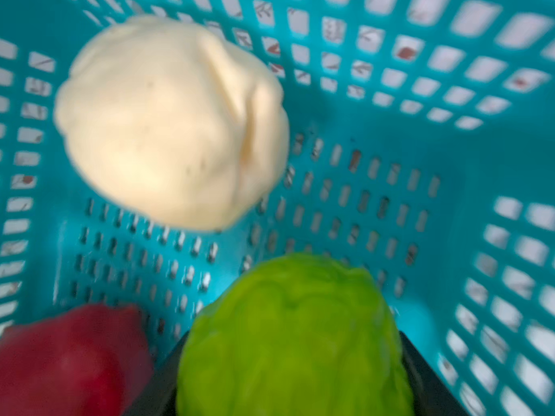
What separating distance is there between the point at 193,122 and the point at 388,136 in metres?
0.087

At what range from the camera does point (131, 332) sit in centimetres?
13.5

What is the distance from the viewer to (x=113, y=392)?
4.52 inches

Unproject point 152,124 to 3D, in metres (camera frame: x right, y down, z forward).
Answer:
(-0.030, -0.019, 0.067)

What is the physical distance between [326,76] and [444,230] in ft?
0.270

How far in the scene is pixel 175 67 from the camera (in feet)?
0.222

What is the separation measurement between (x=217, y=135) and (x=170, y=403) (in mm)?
62

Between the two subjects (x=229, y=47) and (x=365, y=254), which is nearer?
(x=229, y=47)

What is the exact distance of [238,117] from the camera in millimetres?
74

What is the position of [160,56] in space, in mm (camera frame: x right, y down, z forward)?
(-29, -36, 69)

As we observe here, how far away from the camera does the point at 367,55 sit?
0.085 metres

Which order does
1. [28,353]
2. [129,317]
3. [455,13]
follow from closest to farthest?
[455,13] → [28,353] → [129,317]

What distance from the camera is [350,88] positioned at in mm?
104

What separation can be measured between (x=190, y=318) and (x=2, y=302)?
0.093m

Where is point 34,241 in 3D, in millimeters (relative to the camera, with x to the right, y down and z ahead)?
(-127, 16, 153)

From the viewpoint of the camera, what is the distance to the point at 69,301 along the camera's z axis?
0.165m

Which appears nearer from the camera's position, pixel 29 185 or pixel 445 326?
pixel 445 326

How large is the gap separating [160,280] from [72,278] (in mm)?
54

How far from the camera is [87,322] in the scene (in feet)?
0.413

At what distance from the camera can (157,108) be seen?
6.7 cm

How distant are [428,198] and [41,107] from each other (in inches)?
7.27

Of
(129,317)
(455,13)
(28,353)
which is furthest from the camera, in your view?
(129,317)

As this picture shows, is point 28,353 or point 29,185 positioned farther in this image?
point 29,185
